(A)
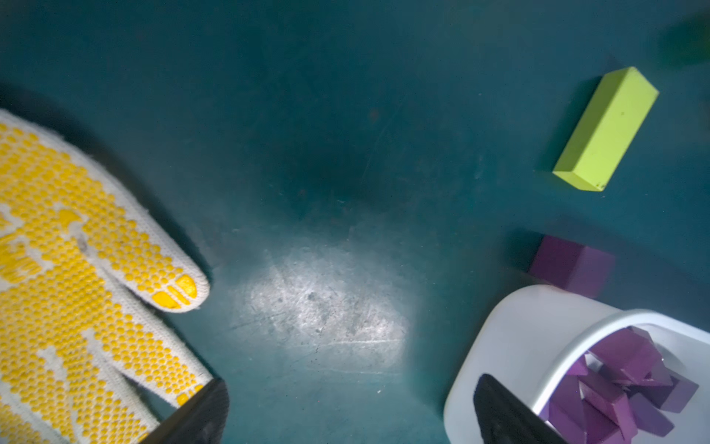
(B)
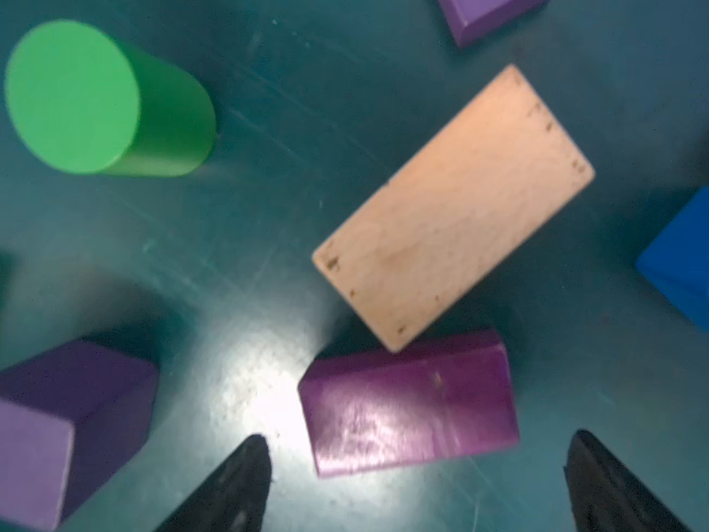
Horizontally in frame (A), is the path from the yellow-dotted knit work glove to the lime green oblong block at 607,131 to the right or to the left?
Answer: Right.
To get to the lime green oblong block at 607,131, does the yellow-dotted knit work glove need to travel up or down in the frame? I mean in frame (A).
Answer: Up.
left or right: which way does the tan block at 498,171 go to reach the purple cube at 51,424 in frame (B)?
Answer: Left.
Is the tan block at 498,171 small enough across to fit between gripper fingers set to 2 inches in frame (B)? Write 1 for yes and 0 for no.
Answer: 1
